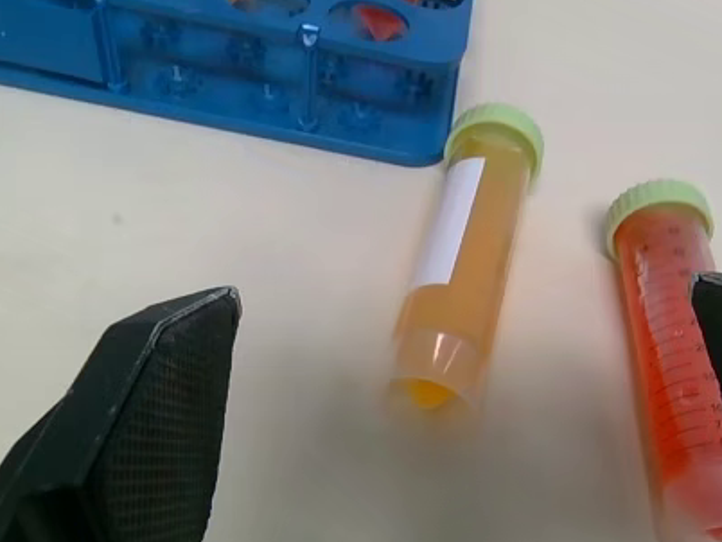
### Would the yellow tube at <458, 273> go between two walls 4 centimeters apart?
Yes

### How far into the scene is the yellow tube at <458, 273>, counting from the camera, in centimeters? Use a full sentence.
The camera sees the yellow tube at <458, 273> at a depth of 19.1 centimeters.

